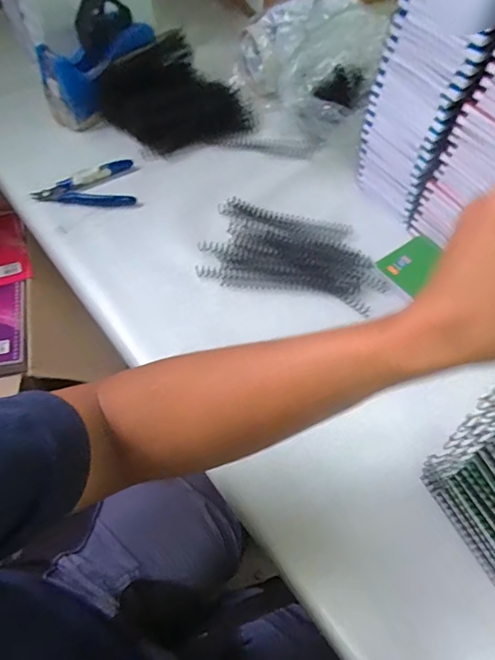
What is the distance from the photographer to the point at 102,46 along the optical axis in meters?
0.609

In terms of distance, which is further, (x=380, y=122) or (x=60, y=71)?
(x=60, y=71)

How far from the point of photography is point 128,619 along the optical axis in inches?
17.01

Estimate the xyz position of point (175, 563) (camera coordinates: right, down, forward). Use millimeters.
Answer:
(-77, 252, 478)

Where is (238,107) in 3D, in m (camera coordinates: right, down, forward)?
(-0.011, -0.305, 0.651)

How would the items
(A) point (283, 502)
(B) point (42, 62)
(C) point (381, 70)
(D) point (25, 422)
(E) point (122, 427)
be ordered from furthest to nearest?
(B) point (42, 62), (C) point (381, 70), (A) point (283, 502), (E) point (122, 427), (D) point (25, 422)

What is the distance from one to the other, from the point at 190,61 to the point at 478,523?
0.676 m

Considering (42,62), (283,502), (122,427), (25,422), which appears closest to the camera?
(25,422)

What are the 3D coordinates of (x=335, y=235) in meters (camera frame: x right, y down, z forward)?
(0.105, -0.111, 0.548)

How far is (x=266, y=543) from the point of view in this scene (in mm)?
378

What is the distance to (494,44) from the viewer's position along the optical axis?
38.2cm

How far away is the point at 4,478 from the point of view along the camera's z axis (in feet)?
0.774

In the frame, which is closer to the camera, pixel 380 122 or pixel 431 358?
pixel 431 358

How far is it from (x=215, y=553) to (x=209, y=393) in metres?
0.319

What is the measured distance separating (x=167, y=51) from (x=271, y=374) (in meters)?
0.577

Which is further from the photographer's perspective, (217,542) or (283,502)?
(217,542)

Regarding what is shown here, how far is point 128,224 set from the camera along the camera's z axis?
550 mm

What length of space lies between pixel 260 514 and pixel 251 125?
512 mm

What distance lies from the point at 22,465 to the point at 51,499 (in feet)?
0.089

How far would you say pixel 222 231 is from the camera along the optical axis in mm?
549

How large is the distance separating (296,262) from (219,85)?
311 millimetres

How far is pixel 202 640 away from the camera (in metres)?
0.453

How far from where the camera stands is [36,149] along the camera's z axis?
0.643 m
